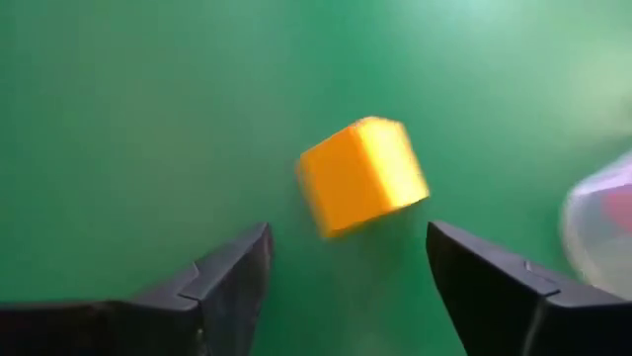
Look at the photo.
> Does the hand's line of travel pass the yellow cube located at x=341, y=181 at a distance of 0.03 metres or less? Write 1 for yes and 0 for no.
1
